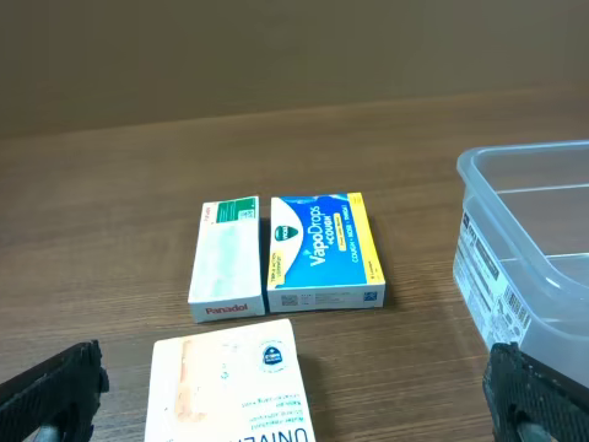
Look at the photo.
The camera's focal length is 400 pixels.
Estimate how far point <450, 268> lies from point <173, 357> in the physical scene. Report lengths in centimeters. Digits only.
21.0
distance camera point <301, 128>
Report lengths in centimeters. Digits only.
52.6
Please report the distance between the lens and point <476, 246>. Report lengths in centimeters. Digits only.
24.5
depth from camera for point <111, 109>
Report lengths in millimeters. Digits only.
561
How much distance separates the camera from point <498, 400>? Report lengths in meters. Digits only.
0.089
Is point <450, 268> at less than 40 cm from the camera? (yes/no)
yes
